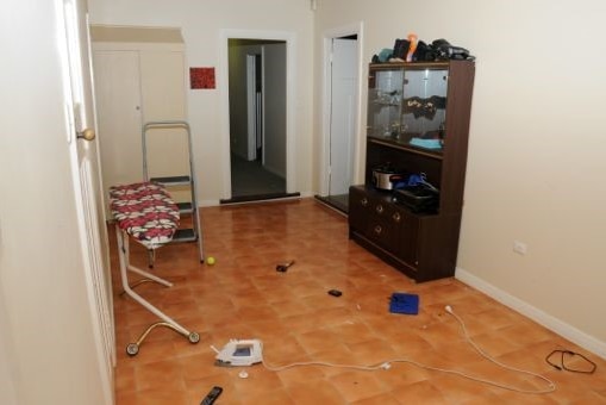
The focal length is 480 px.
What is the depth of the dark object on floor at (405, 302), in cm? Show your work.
Opposite edges: (388, 303), (419, 303)
Actual span across the view ≈ 21.9 cm
Span in the image = 419 - 388 = 31 px
Distance from the camera = focal length × actual span / span in the image = 480 × 21.9 / 31 = 339.1 cm
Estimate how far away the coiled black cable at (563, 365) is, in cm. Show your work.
Opposite edges: (545, 357), (597, 365)
Actual span across the view ≈ 31.1 cm
Span in the image = √((597 - 545)² + (365 - 357)²) = 53 px
Distance from the camera = focal length × actual span / span in the image = 480 × 31.1 / 53 = 281.7 cm
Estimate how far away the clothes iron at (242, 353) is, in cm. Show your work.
Opposite edges: (215, 356), (262, 356)
Actual span across the view ≈ 27.6 cm
Span in the image = 262 - 215 = 47 px
Distance from the camera = focal length × actual span / span in the image = 480 × 27.6 / 47 = 281.9 cm
